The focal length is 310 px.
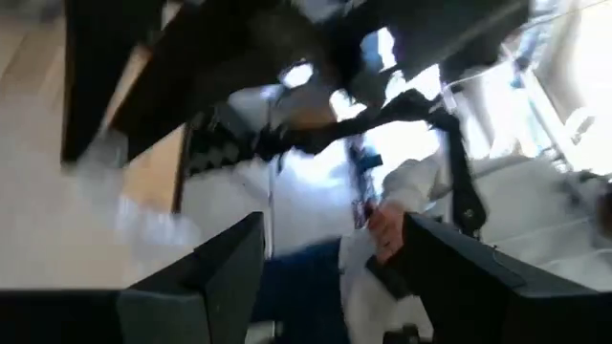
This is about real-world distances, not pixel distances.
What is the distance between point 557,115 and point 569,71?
0.467 meters

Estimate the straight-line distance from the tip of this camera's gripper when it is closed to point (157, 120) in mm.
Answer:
77

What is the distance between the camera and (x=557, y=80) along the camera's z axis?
11.164 ft

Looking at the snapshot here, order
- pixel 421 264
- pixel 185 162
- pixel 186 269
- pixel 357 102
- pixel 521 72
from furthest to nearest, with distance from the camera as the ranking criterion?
pixel 521 72, pixel 185 162, pixel 357 102, pixel 421 264, pixel 186 269

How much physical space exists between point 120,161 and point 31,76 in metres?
0.308

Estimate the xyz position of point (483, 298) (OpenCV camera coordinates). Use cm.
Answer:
(3.7, 2.6, 6.5)

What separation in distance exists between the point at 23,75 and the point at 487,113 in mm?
4251

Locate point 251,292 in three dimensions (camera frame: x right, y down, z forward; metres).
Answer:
(-0.016, 0.034, 0.088)

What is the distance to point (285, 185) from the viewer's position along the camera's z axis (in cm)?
296.0

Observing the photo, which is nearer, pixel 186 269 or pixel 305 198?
pixel 186 269

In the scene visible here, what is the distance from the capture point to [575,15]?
127.21 inches

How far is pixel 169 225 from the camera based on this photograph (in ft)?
1.415

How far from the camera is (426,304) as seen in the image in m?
0.089

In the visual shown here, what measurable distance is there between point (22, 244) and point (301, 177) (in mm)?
3086

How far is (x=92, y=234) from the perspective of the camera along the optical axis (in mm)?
328

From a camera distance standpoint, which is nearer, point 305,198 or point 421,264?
point 421,264

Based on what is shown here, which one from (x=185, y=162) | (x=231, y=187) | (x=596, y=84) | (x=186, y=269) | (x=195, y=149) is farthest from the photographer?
(x=596, y=84)

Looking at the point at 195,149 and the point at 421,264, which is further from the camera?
the point at 195,149

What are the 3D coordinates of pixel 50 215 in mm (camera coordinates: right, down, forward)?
(-250, 39, 296)

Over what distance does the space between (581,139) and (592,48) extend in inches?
36.21

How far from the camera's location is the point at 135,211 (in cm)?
38.6

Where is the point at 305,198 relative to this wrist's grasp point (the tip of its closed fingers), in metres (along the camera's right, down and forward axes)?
(-0.041, 0.230, 3.198)

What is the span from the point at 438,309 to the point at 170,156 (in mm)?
463

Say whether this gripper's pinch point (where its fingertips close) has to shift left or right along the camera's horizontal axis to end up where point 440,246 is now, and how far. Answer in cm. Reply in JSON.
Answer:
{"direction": "right", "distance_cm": 2.4}

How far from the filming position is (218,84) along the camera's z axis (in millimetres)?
113

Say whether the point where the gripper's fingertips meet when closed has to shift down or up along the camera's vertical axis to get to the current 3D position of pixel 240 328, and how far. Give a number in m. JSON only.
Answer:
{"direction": "down", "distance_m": 0.020}

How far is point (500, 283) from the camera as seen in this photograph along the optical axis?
6.0 cm
